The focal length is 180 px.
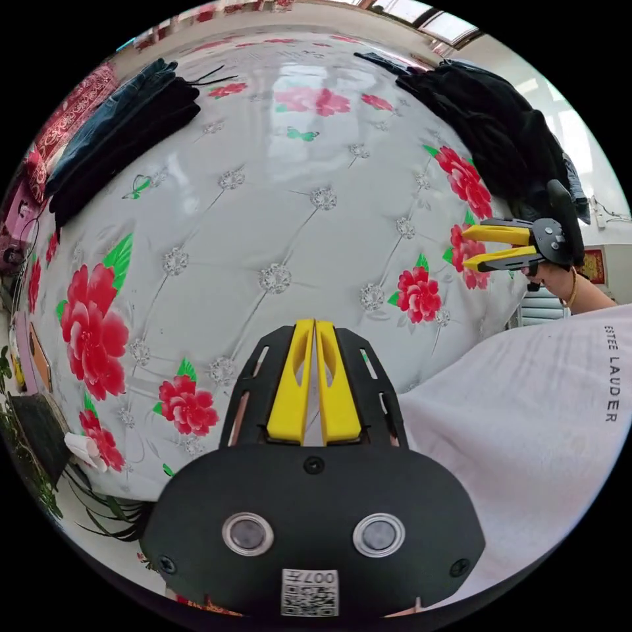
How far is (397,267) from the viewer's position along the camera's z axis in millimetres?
258

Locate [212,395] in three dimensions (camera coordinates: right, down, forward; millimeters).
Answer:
(-139, 99, 208)

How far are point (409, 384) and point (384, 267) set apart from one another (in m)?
0.185

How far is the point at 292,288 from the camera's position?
227mm

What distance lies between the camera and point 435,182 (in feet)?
0.901

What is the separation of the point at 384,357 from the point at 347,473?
228 millimetres

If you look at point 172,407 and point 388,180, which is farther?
point 388,180

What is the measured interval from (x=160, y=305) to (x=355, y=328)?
0.870 feet

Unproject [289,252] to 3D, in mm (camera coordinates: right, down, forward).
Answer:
(-37, -86, 225)

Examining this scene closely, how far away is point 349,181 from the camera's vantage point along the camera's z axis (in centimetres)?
23.9

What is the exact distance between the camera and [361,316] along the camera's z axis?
0.809 feet

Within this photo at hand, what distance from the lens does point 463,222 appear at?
0.291 meters

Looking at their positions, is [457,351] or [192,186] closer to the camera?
[192,186]

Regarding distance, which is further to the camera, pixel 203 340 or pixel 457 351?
pixel 457 351

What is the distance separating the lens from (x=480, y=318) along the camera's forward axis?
30.2 cm

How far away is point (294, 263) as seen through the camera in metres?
0.227

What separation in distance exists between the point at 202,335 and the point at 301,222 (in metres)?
0.195

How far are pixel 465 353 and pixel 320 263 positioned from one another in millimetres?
321

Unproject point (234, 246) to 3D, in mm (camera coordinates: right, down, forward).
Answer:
(-106, -93, 210)

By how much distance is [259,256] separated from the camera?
0.217m

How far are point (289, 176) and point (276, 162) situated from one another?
3.6 cm
